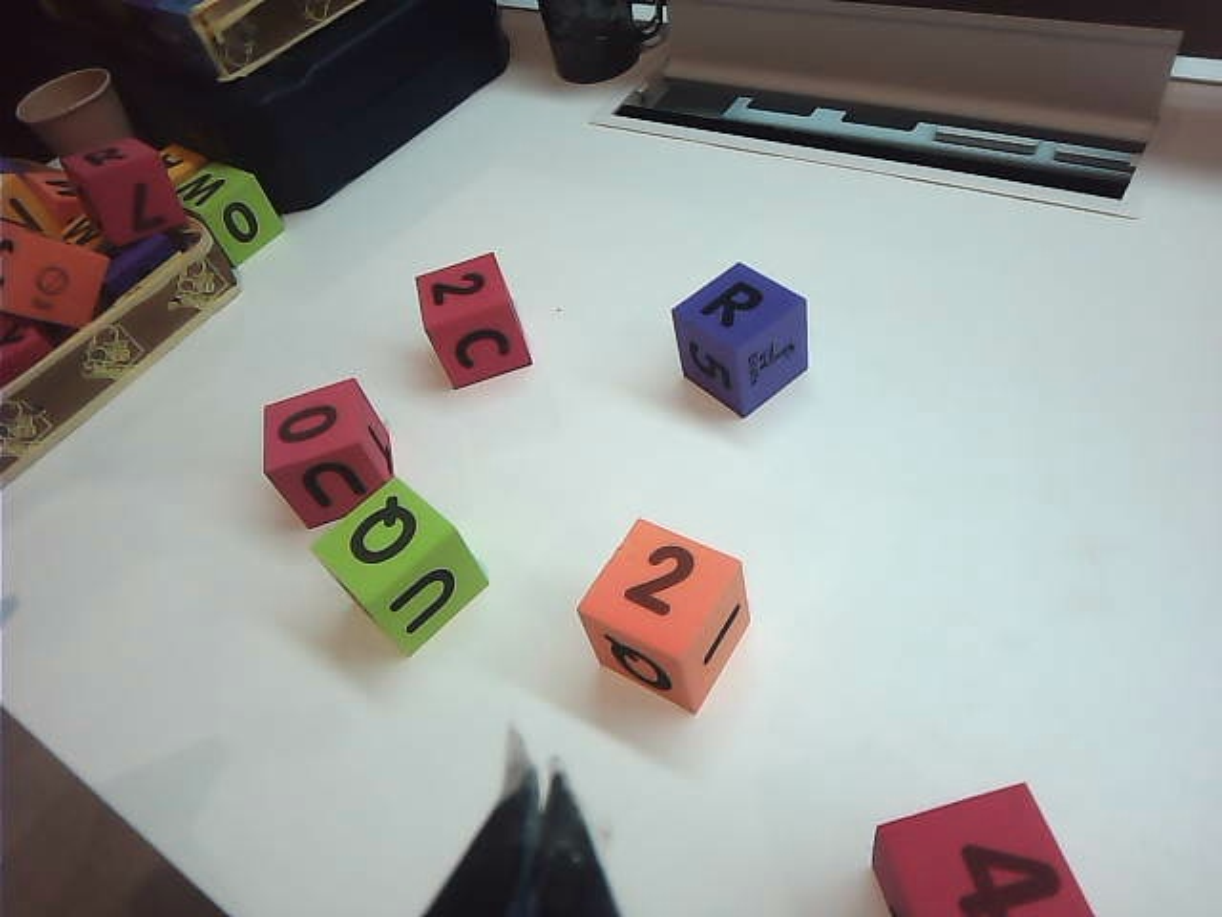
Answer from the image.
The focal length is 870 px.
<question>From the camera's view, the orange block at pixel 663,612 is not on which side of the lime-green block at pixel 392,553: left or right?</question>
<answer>Left</answer>
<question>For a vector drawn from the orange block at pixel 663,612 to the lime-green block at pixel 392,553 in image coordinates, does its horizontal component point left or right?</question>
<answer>Left</answer>
